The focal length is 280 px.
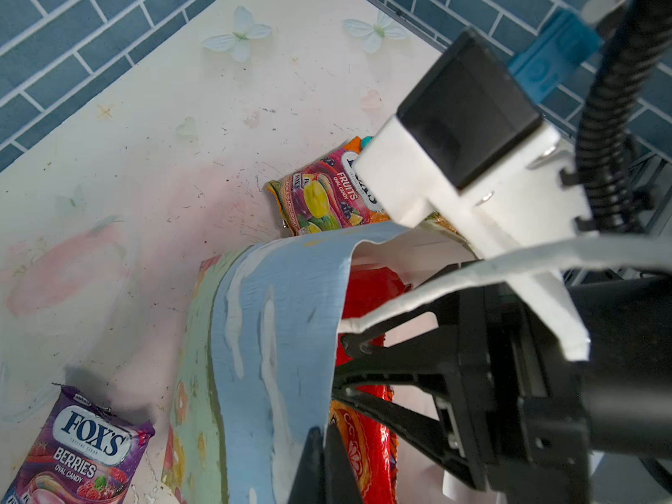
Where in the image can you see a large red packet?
(370, 296)

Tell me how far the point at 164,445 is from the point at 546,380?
395 mm

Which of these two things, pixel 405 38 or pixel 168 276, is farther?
pixel 405 38

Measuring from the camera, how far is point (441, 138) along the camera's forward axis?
7.9 cm

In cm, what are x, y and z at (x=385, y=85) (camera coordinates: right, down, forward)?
(7.9, -25.1, 48.1)

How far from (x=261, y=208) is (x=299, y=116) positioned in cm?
15.6

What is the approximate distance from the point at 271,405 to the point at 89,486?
0.335 meters

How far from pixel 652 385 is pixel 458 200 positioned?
0.262 feet

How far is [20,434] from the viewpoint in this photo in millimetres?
307

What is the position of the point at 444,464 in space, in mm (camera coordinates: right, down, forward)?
(43, 80, 109)

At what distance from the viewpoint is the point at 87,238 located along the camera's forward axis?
37.9 centimetres

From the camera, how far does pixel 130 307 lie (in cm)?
35.7

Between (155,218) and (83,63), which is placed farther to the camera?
(83,63)

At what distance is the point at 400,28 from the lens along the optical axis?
51.7cm

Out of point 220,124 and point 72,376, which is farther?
point 220,124

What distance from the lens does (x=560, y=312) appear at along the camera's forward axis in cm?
8.4

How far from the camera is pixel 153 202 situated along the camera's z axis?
0.399m

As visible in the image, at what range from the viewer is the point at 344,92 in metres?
0.472
